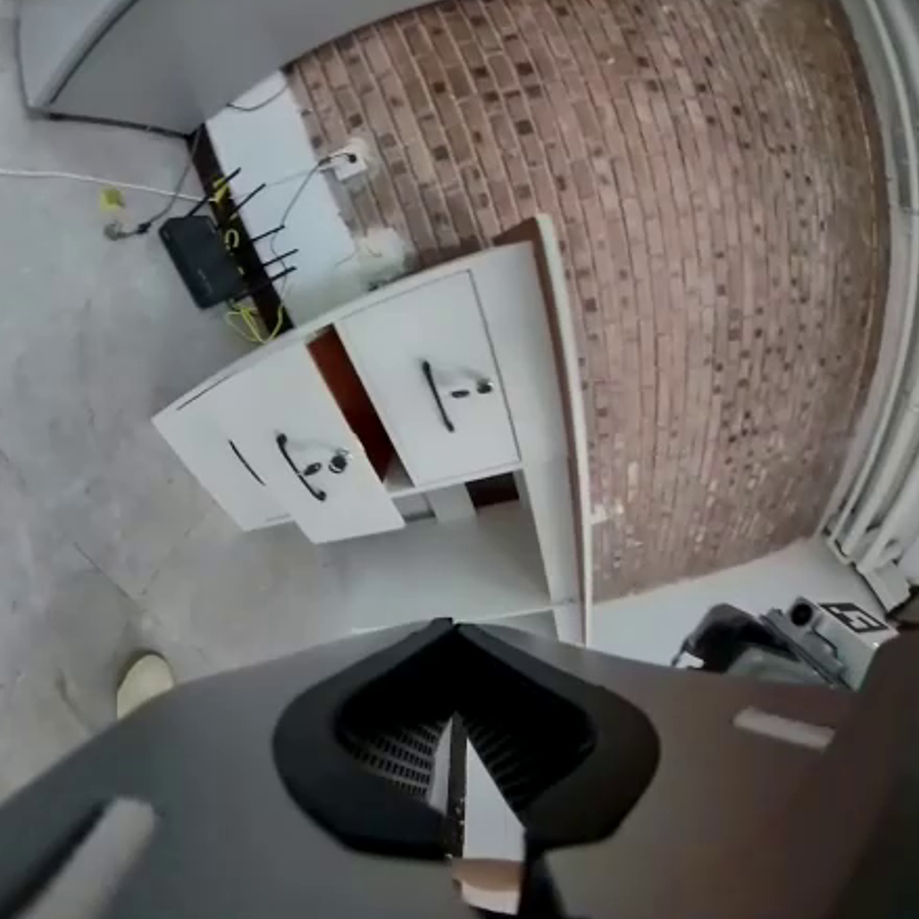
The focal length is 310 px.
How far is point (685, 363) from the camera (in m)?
0.931
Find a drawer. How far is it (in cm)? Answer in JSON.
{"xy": [421, 350], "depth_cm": 40.6}
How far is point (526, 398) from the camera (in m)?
0.443
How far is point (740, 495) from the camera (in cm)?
125.5
